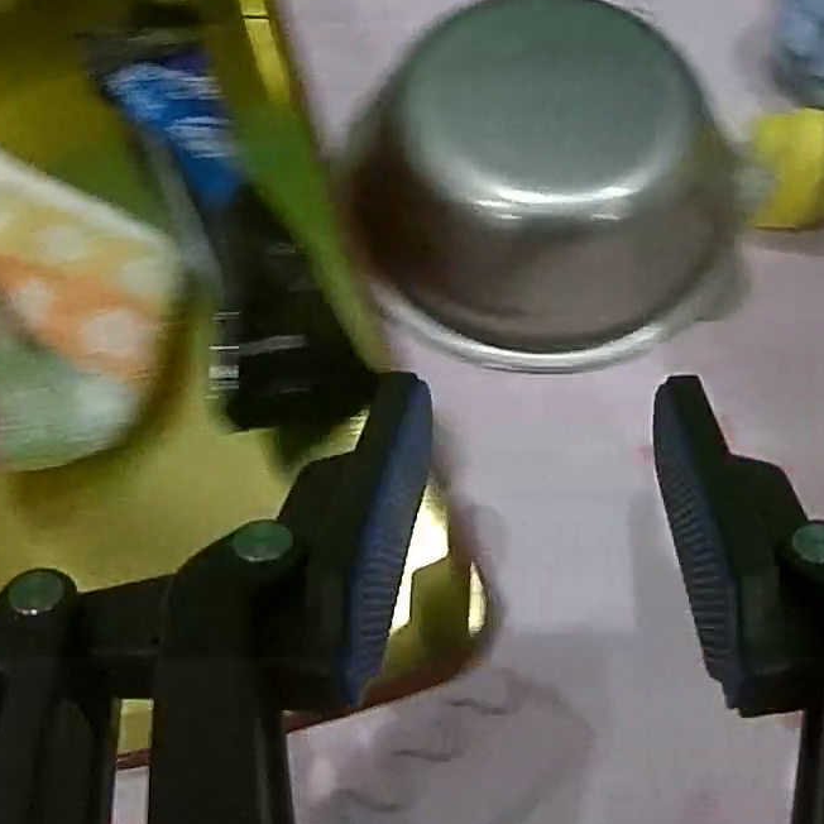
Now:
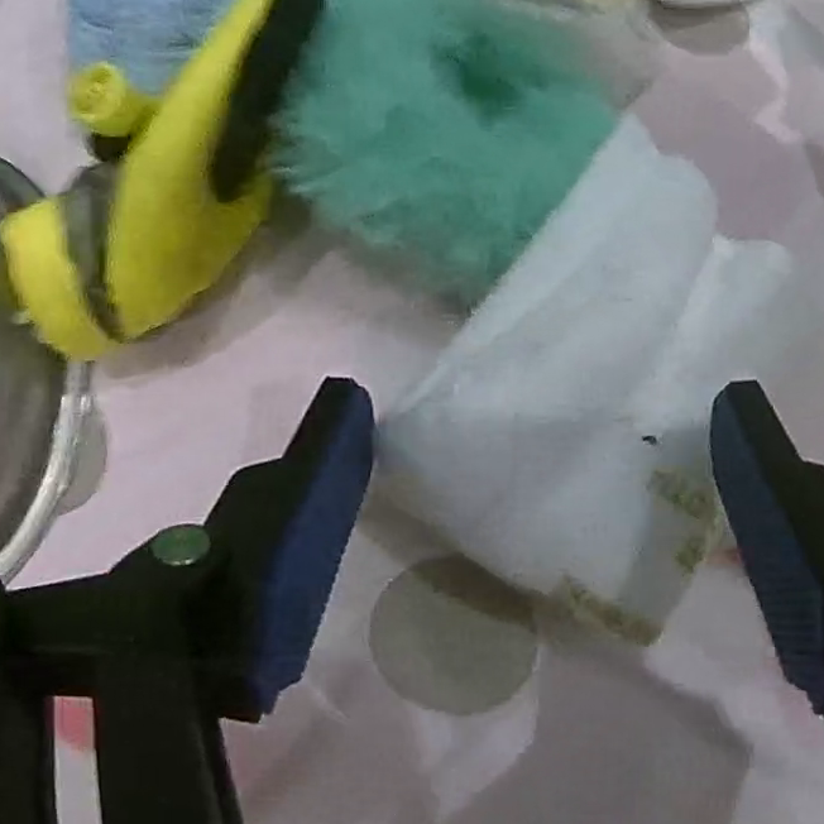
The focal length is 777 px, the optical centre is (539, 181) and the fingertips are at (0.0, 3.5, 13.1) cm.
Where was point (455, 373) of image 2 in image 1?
out of view
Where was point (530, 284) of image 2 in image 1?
out of view
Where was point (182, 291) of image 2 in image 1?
out of view
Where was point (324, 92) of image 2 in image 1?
out of view
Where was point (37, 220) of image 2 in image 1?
[814, 122]
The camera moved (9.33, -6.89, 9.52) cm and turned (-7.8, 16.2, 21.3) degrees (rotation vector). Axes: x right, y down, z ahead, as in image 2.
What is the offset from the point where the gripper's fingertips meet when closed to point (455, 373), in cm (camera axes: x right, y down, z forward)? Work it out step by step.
Match in image 1: out of view, so can't triangulate
Depth ≈ 12.0 cm
Right of the camera = (x - centre x) * depth / focal length = (455 - 539) * 12.0 / 777 = -1.3 cm
Down from the camera = (y - centre y) * depth / focal length = (373 - 181) * 12.0 / 777 = 3.0 cm
From the fingertips = (right, down, depth) - fingertips = (-1.3, 3.0, 12.0) - (0.0, 3.5, 13.1) = (-1.3, -0.5, -1.1) cm
Between the fingers? yes
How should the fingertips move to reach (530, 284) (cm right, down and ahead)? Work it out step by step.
Match in image 1: out of view, so can't triangulate
Depth ≈ 12.9 cm
Right of the camera = (x - centre x) * depth / focal length = (530 - 539) * 12.9 / 777 = -0.1 cm
Down from the camera = (y - centre y) * depth / focal length = (284 - 181) * 12.9 / 777 = 1.7 cm
From the fingertips = (right, down, depth) - fingertips = (-0.1, 1.7, 12.9) - (0.0, 3.5, 13.1) = (-0.1, -1.8, -0.2) cm
Between the fingers? maybe
